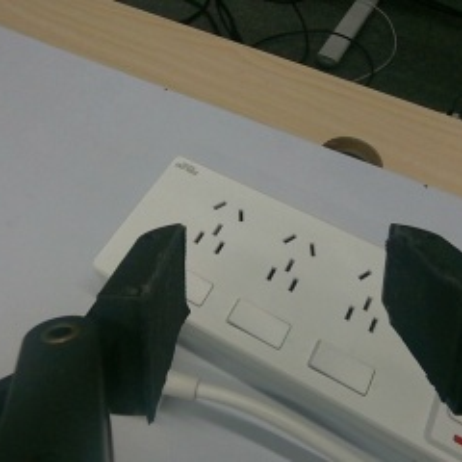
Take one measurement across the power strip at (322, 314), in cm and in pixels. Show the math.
Physical span: about 9.3 cm
Edge pixels: (276, 397), (364, 243)
Apparent span = sqrt((364 - 276)^2 + (397 - 243)^2) = 177 px
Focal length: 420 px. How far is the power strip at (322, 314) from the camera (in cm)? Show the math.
Depth = focal length * physical span / apparent span = 420 * 9.3 / 177 = 22.1 cm
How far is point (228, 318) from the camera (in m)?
0.21
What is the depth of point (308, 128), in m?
0.33
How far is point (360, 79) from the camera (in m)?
1.26
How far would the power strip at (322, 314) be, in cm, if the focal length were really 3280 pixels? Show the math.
Depth = focal length * physical span / apparent span = 3280 * 9.3 / 177 = 172.3 cm
